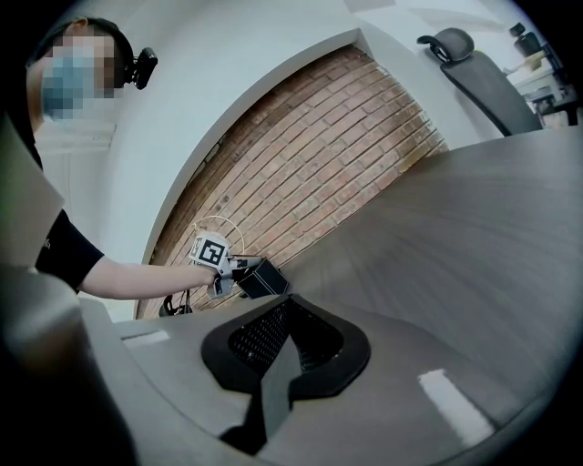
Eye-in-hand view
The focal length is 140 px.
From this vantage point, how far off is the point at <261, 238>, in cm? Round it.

67 cm.

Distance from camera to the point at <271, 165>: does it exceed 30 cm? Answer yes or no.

Yes.

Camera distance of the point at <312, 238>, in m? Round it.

0.62 m.

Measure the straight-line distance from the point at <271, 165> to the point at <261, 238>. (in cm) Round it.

35 cm.

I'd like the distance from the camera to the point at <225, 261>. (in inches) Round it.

12 in.

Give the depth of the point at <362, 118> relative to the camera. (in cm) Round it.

46 cm.

